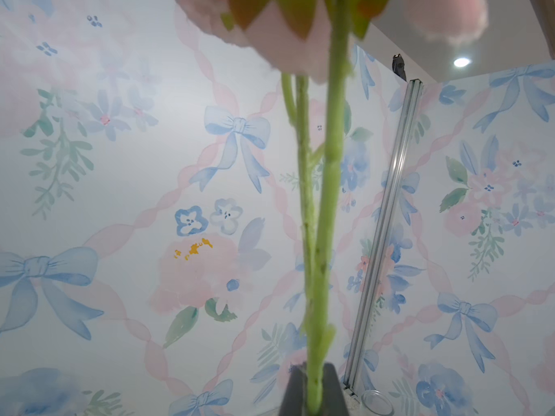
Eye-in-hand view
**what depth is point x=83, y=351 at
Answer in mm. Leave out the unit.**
502

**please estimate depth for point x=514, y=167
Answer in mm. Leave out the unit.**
582

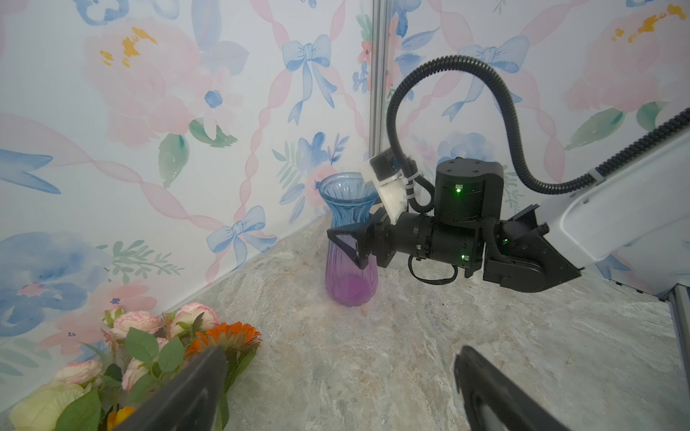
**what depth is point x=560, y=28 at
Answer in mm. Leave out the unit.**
448

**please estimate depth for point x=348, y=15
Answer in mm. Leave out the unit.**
594

